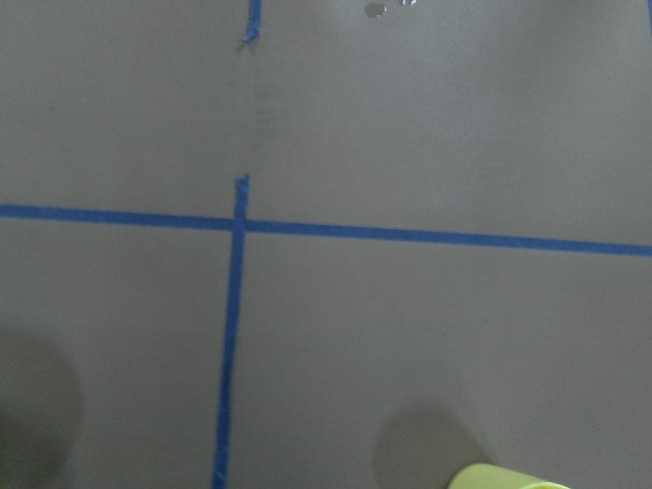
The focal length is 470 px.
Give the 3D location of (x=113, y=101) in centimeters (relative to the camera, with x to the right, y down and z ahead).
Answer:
(-16.2, -11.1, 36.1)

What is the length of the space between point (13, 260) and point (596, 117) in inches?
19.52

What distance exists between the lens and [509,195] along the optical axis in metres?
0.407

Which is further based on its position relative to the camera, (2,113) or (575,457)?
(575,457)

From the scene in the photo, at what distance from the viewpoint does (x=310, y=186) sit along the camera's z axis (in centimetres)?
37.7

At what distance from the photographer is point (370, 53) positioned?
1.333 ft

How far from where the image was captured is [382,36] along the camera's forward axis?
411 mm

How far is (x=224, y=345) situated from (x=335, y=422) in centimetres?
9.9

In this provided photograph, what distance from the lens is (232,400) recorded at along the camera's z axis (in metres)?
0.340

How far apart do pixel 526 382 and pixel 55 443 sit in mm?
349

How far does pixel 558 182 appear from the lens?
1.369ft

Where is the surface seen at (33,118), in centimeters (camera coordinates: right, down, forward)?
(-21.6, -9.5, 34.8)

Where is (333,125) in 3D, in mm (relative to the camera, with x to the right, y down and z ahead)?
(6, -100, 389)

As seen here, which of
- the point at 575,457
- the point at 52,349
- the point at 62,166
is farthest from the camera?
the point at 575,457

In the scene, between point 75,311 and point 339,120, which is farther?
point 339,120

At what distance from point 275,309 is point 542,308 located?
0.222 meters

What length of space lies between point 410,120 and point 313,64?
0.094 m

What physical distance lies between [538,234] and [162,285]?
0.309 meters

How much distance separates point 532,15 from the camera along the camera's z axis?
0.443m

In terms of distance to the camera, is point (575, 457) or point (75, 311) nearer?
point (75, 311)

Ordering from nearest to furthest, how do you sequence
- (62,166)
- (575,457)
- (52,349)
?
(52,349)
(62,166)
(575,457)

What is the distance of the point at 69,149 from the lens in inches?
13.75

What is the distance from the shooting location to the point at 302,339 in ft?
1.167
